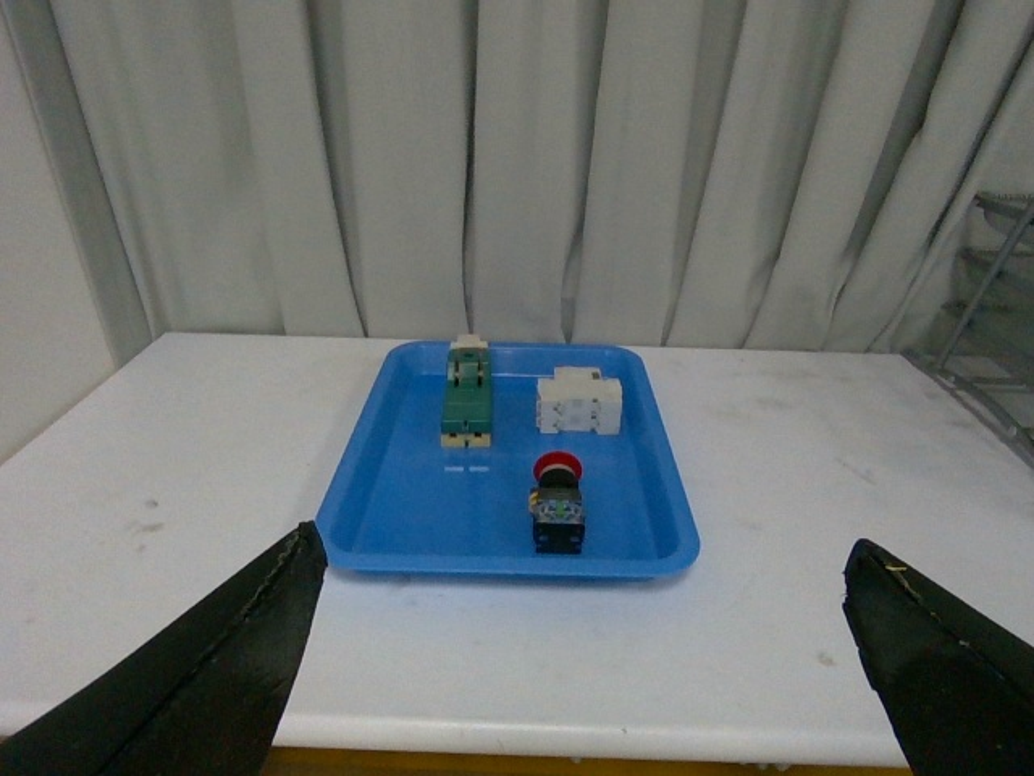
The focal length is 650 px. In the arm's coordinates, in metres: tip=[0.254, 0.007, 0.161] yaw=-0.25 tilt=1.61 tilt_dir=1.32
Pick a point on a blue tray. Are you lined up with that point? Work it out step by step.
Blue tray: pixel (414, 505)
Spot straight below the gripper: below the picture
Offset right in the picture ≈ -0.082 m
Offset up in the picture ≈ 0.331 m
Picture right, in the arm's axes = (cos(yaw), sin(yaw)) = (cos(-0.25), sin(-0.25)) = (0.969, -0.247)
Picture up, in the arm's axes = (-sin(yaw), cos(yaw)) = (0.247, 0.969)
Move = offset right · picture right + offset up · picture up = -0.082 · (0.969, -0.247) + 0.331 · (0.247, 0.969) = (0.002, 0.341) m
Target = tip + move = (0.254, 0.007) + (0.002, 0.341) = (0.256, 0.348) m
Length of the move = √(0.002² + 0.341²) = 0.341 m
Lined up (within 0.02 m)? 0.341 ≥ 0.02, so no
